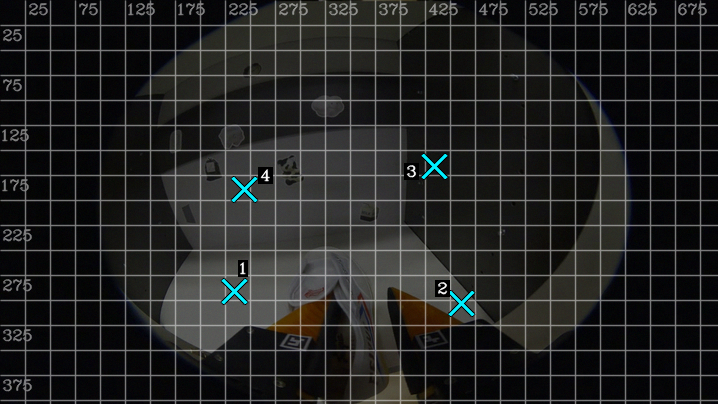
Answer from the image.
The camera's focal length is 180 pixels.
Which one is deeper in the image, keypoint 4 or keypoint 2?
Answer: keypoint 4
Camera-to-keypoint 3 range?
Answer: 9.2 inches
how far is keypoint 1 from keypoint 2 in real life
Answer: 13.0 inches
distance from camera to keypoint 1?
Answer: 7.9 inches
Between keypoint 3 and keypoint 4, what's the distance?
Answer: 12.3 inches
